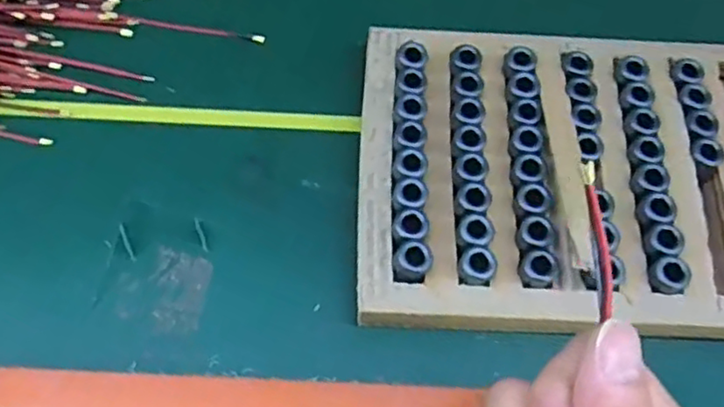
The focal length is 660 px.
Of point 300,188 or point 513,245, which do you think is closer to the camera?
point 513,245

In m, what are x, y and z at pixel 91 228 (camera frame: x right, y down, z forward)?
(-0.143, 0.013, 0.350)

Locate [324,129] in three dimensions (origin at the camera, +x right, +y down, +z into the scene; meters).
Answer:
(-0.022, -0.042, 0.380)

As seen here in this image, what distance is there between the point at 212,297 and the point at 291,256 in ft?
0.150

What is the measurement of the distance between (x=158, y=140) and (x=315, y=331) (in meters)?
0.144

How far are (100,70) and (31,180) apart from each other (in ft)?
0.269

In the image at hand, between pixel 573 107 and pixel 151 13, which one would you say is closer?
pixel 573 107

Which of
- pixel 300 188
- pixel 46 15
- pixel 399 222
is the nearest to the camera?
pixel 399 222

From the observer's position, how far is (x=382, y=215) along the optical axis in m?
0.336

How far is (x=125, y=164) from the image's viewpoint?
14.59 inches

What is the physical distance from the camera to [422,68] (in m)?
0.371

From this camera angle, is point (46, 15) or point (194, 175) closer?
point (194, 175)

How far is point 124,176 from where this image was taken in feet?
1.207

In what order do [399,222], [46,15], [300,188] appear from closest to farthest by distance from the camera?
[399,222] < [300,188] < [46,15]

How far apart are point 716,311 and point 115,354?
291 millimetres

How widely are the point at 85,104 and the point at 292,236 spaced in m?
0.149

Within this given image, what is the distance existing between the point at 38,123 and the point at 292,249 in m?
0.166

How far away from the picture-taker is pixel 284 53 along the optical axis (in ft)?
1.364

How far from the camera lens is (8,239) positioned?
344mm

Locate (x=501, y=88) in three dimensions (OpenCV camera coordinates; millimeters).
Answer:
(79, -65, 375)

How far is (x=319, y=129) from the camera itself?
0.380 metres

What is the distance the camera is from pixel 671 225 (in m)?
0.327

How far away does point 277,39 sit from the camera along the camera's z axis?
41.8cm
